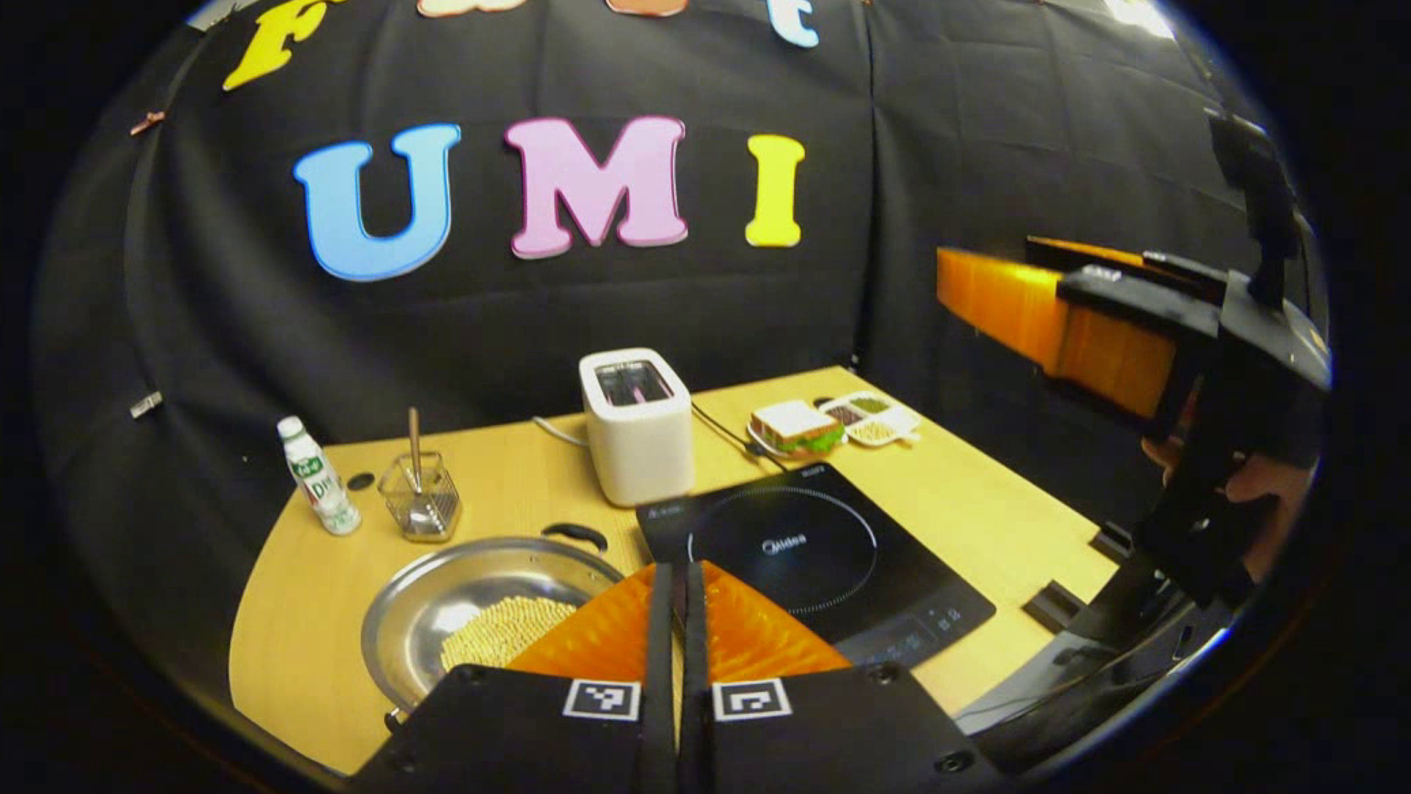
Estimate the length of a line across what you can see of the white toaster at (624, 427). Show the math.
Physical size ≈ 12.2 cm
Opposite edges: (587, 433), (689, 419)
Size in the image = √((689 − 587)² + (433 − 419)²) = 103 px
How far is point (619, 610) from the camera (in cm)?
10.3
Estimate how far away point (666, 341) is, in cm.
91.0
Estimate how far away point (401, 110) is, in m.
0.54
